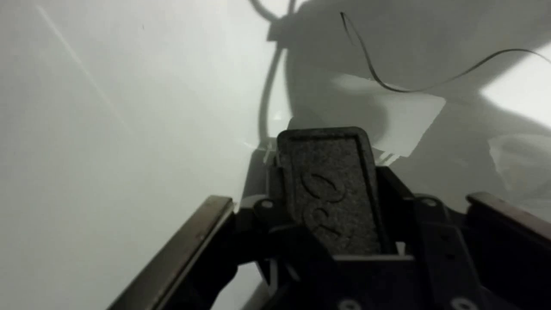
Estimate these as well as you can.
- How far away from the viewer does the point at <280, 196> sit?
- It's roughly 5.2 in from the lens.
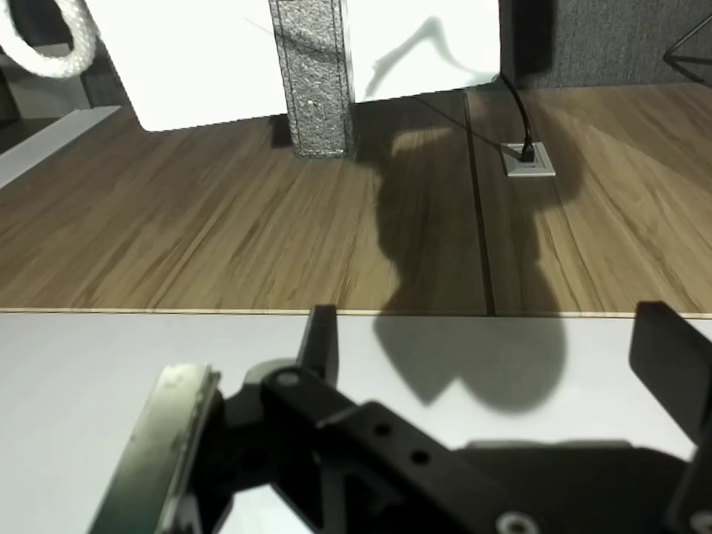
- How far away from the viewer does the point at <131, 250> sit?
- It's roughly 33.6 in from the lens.
